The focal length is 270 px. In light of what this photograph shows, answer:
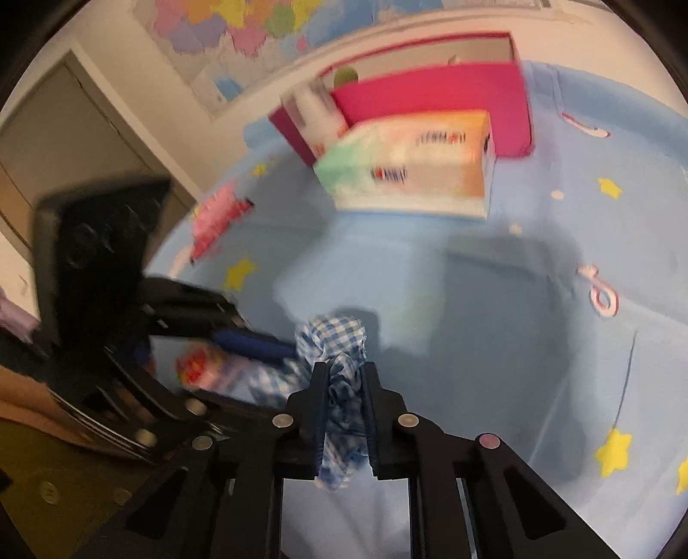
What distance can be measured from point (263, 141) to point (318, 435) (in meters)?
0.685

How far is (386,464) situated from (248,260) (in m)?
0.240

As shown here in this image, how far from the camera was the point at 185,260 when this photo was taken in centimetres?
34.8

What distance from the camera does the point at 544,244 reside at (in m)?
0.126

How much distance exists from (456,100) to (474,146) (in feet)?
0.248

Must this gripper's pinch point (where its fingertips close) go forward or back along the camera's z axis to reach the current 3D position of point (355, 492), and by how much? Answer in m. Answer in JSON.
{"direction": "back", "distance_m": 0.023}

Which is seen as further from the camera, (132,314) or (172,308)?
(172,308)

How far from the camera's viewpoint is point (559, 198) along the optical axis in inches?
5.26

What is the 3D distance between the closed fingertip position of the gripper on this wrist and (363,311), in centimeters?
4.6

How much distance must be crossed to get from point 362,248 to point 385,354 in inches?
3.38

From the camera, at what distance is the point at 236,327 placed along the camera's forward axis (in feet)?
0.487

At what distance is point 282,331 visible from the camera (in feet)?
0.604

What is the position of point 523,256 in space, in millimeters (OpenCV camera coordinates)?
(105, -27, 130)

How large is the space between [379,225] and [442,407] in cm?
14.0

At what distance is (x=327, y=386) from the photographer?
0.102 meters

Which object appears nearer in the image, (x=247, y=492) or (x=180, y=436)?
(x=247, y=492)

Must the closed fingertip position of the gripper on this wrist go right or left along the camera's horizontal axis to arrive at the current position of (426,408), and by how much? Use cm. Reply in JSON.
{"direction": "right", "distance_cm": 3.7}

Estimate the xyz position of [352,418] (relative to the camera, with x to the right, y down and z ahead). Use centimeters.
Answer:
(0.3, 5.2, 11.1)

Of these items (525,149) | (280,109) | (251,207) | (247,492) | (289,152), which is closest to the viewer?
(247,492)

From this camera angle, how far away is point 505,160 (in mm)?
176

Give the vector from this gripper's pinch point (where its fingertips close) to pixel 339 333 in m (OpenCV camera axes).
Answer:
(-0.005, -0.020, 0.008)

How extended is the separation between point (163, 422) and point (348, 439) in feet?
0.266

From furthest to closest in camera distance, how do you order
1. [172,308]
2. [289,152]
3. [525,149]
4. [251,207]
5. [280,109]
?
1. [289,152]
2. [251,207]
3. [280,109]
4. [525,149]
5. [172,308]

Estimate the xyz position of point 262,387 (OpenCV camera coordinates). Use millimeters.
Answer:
(-41, 41, 120)

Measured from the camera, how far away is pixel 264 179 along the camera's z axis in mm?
374

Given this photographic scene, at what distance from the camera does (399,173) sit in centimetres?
15.6

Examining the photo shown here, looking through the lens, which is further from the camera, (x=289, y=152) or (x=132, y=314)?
(x=289, y=152)
